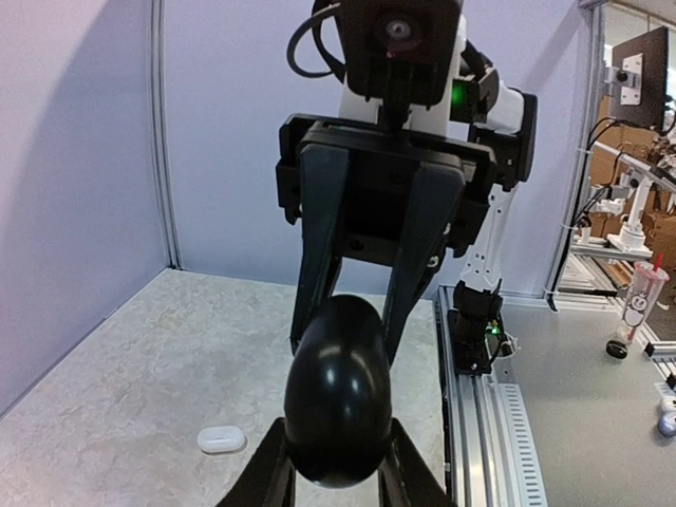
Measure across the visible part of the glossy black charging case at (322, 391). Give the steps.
True size ≈ 2.3 cm
Edge pixels: (285, 391), (390, 391)
Size in the image = 390 - 285 = 105 px
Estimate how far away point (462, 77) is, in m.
0.225
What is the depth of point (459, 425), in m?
0.481
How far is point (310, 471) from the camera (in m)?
0.070
